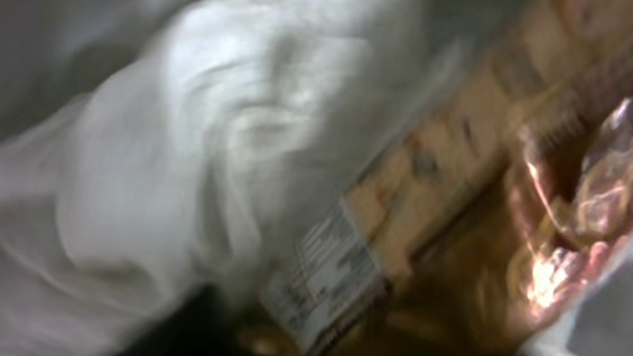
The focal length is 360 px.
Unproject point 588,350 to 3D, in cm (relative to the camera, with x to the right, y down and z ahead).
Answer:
(7.6, 4.8, 10.0)

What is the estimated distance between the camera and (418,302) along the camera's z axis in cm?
6.8

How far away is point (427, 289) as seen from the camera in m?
0.068

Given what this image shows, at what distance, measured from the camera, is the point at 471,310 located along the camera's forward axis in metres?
0.063

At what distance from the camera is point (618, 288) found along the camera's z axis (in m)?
0.095

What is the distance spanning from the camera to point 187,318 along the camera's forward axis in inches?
2.87

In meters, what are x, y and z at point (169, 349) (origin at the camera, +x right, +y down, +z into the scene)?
(-0.025, 0.030, 0.063)

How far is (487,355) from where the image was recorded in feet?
0.202

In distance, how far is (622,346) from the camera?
10.0cm

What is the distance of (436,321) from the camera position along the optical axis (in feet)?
0.215

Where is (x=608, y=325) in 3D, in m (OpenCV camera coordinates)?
(0.080, 0.040, 0.099)

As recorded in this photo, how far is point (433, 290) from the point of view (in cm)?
6.7
